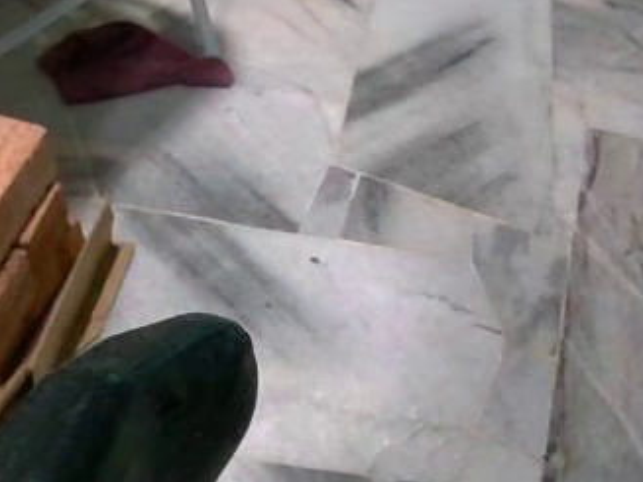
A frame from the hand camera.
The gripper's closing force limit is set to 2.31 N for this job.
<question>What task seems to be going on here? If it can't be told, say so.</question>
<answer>Unclear; possibly picking up a cloth</answer>
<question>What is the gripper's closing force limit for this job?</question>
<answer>2.31 N</answer>
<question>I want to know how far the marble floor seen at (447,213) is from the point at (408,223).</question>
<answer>Roughly 2.4 inches</answer>
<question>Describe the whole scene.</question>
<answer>The view looks down at a floor of white and grey marble pieces with dark streaks. A dark red cloth-like item lies near a thin pale leg at the upper left, and orange-brown blocks sit at the left edge. A dark, rounded shape fills the lower-left corner.</answer>
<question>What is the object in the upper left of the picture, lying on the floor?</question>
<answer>A dark red, cloth-like item</answer>
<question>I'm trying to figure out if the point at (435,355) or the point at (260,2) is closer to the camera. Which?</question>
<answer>The point at (435,355)</answer>
